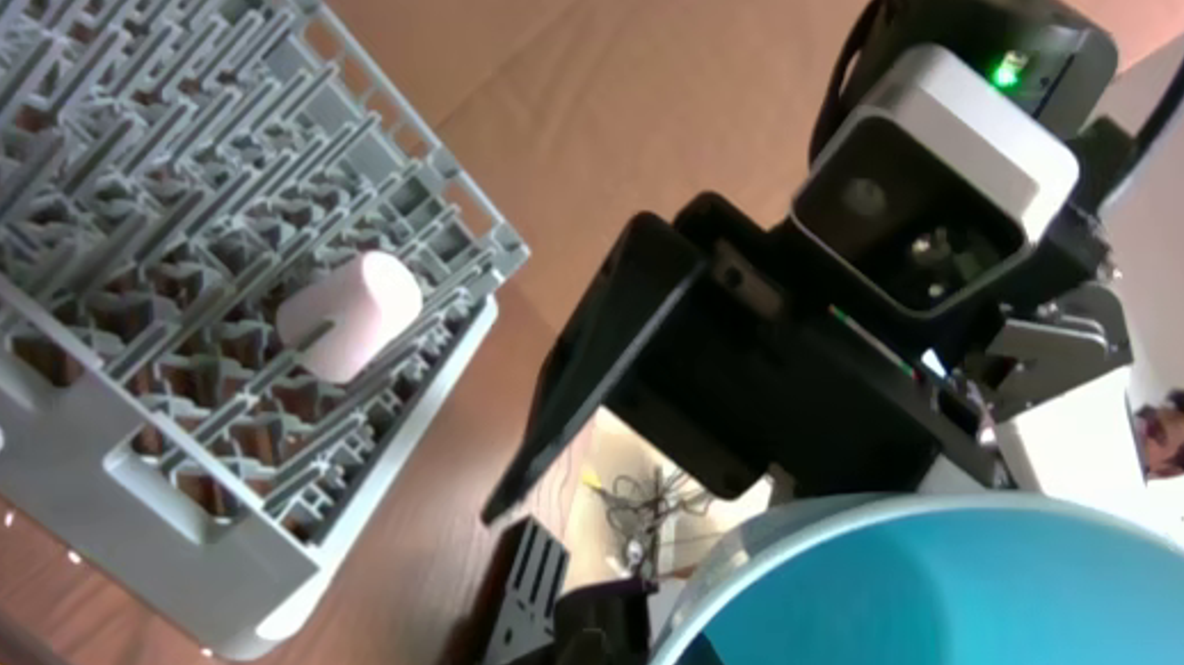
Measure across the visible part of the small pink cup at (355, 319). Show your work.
Real size ≈ 7.2 cm
Endpoints: (313, 275), (383, 348)
Apparent size = √((383 - 313)² + (348 - 275)²) = 101 px
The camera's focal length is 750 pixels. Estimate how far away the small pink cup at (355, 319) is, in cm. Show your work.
Distance from the camera = focal length · real size / apparent size = 750 · 7.2 / 101 = 53.5 cm
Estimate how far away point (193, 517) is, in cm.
37.6
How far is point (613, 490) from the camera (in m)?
2.949
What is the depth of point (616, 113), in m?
0.856
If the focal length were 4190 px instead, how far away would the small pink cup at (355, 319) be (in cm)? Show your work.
Distance from the camera = focal length · real size / apparent size = 4190 · 7.2 / 101 = 298.7 cm
